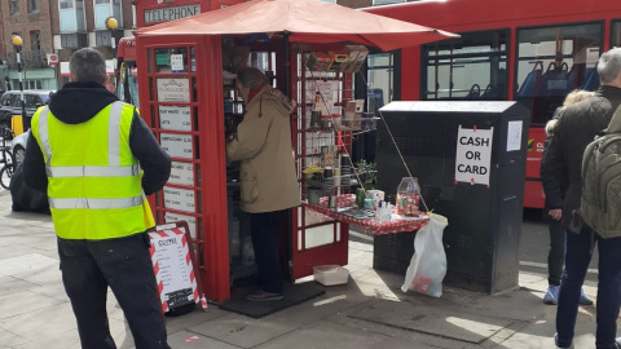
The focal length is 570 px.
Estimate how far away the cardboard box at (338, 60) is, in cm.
530.9
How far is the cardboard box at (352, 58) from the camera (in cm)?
546.1
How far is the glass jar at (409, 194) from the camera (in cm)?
499.2
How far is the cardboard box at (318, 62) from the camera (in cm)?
520.7
